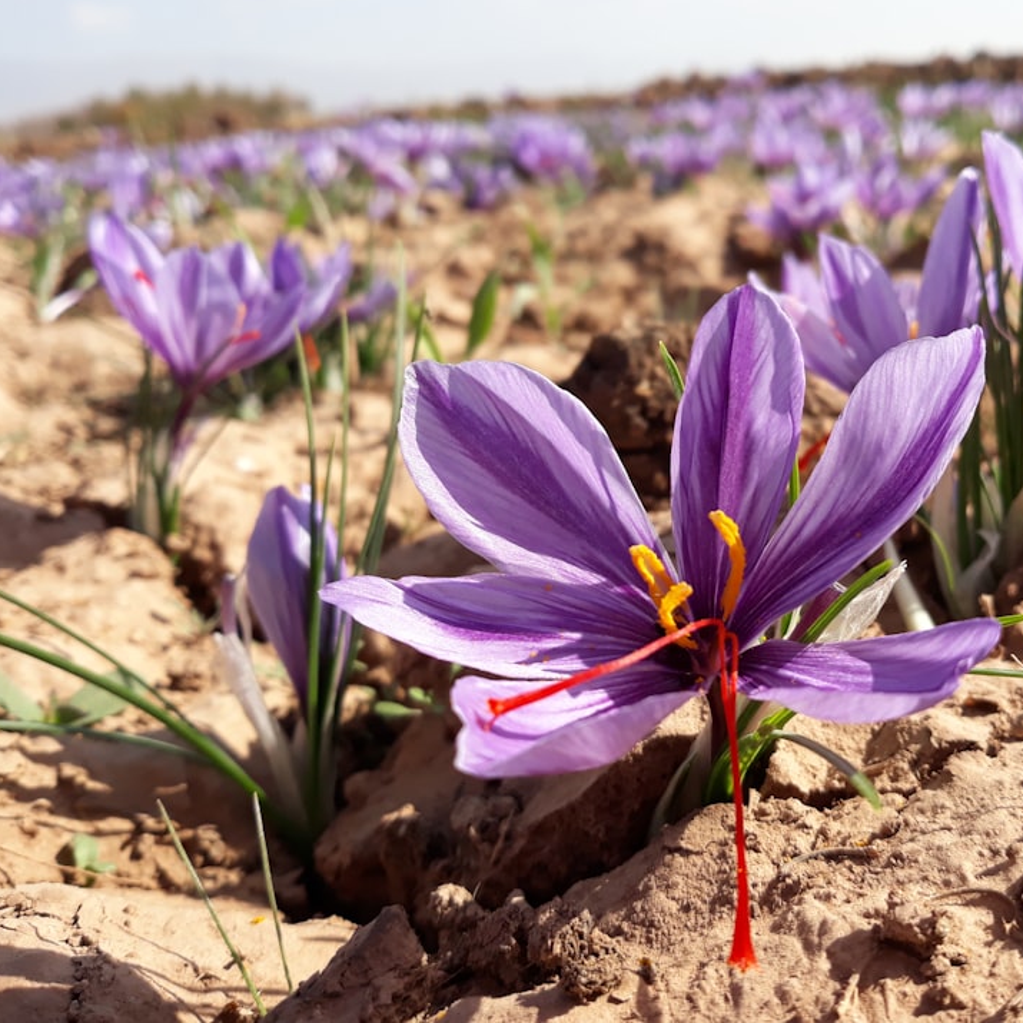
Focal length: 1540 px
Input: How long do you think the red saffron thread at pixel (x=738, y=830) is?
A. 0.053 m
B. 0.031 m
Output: B. 0.031 m
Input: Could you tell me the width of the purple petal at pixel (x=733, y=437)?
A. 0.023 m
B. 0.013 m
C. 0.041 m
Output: B. 0.013 m
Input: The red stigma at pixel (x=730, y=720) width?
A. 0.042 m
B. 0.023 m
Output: B. 0.023 m
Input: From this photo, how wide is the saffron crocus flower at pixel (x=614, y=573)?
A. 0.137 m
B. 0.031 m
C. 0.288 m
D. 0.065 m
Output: D. 0.065 m
